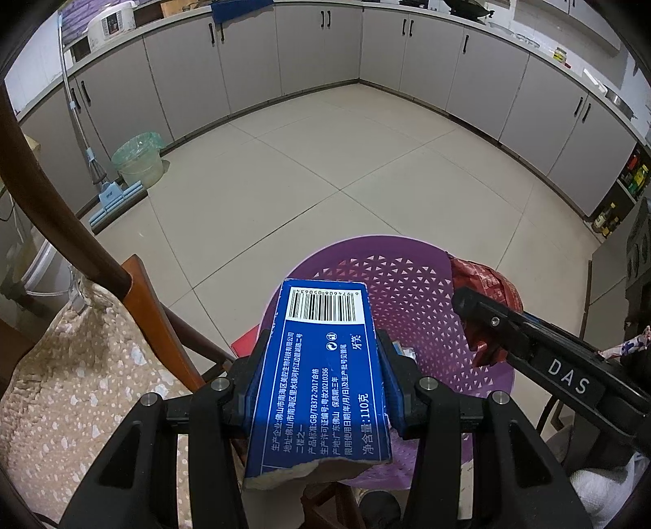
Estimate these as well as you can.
**Could you estimate how far the red wrapper at 484,281 is from the camera (mm)?**
133

**Which is closest to the camera between the wooden chair at 134,281 and the blue cardboard box at 322,374?**
blue cardboard box

**Tell me the distance between the lined bin at 138,161 and the red wrapper at 484,281. Use mm.**
1218

**From where this photo was taken, how far away is the lined bin at 138,161 (mm)?**
787

**Find the distance between the blue mop at 118,204 and the camera. Use mm.**
779

